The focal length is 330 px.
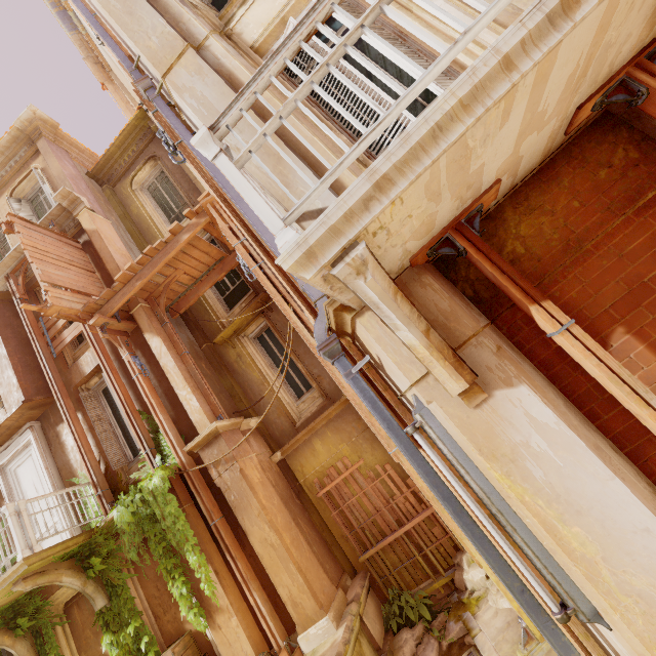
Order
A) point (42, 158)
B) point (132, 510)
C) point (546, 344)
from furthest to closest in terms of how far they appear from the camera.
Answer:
point (42, 158), point (132, 510), point (546, 344)

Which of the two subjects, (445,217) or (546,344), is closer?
(445,217)

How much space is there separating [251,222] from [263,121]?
1.09m

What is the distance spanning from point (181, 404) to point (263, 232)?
6.00m

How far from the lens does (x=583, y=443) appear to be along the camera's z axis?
2135mm

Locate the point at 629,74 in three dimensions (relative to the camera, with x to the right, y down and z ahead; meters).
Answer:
(2.00, -1.68, 2.17)

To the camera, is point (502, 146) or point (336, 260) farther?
point (502, 146)

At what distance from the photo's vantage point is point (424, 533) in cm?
721

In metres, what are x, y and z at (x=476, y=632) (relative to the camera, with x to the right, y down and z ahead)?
(2.44, 5.03, 5.41)

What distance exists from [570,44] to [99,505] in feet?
35.8

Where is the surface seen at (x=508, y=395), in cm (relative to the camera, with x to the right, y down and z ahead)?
(127, 47, 231)

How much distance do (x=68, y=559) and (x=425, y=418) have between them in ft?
29.1

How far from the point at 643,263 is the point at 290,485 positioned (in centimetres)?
799

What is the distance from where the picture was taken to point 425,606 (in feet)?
22.3

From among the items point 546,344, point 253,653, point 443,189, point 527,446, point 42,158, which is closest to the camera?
point 443,189

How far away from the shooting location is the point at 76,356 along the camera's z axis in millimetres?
9562

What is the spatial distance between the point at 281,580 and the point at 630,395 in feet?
22.2

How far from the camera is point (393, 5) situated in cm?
341

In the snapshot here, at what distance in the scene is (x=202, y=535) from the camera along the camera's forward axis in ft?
23.0

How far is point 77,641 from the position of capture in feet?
25.1

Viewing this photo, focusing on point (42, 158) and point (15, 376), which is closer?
point (15, 376)

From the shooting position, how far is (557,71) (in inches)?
65.5

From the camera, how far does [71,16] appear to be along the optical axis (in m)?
11.3
